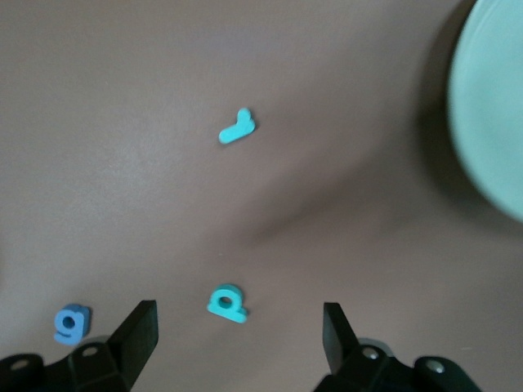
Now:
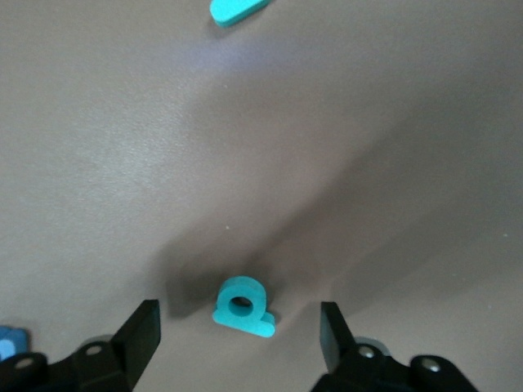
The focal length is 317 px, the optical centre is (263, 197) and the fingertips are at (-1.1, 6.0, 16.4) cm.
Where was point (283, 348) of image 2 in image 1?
[252, 331]
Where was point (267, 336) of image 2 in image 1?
[241, 322]
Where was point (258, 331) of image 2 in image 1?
[236, 319]
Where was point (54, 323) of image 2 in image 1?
[106, 305]
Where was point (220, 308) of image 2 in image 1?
[212, 302]
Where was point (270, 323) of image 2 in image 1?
[243, 314]
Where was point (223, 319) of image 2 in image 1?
[213, 310]
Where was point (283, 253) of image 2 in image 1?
[253, 271]
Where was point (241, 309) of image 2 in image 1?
[225, 304]
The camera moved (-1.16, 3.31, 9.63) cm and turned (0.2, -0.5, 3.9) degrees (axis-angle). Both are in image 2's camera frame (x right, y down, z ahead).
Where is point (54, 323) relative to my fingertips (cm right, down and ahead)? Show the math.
Same point in image 1: (106, 305)
Lens distortion: small
Without the rotation = (106, 305) rotated by (-0.2, 0.5, -3.9) degrees = (117, 316)
Disparity in x = 117 - 54 = 63 px
Pixels from centre = 117 - 263 = -146 px
Depth = (focal length * move right - pixels from centre * move ahead) / disparity = (317 * (-1.16) - (-146) * 9.63) / 63 = (-367.72 - (-1405.98)) / 63 = 1038.26 / 63 = 16.5 cm
Right of the camera ~ -11.0 cm
Down from the camera ~ 6.7 cm
Offset = (right, down, depth) - fingertips = (-11.0, 6.7, 16.5) - (-1.1, 6.0, 16.4) = (-9.9, 0.7, 0.1) cm
Between the fingers? no
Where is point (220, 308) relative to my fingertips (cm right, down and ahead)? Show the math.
Same point in image 1: (212, 302)
Lens distortion: small
Without the rotation = (212, 302) rotated by (-0.2, 0.5, -3.9) degrees = (222, 306)
Disparity in x = 222 - 220 = 2 px, too small to triangulate
Estimated depth ~ 15.0 cm
Right of the camera = (x - centre x) * depth / focal length = (220 - 263) * 15.0 / 317 = -2.0 cm
Down from the camera = (y - centre y) * depth / focal length = (308 - 197) * 15.0 / 317 = 5.3 cm
Offset = (right, down, depth) - fingertips = (-2.0, 5.3, 15.0) - (-1.1, 6.0, 16.4) = (-0.9, -0.7, -1.4) cm
Between the fingers? yes
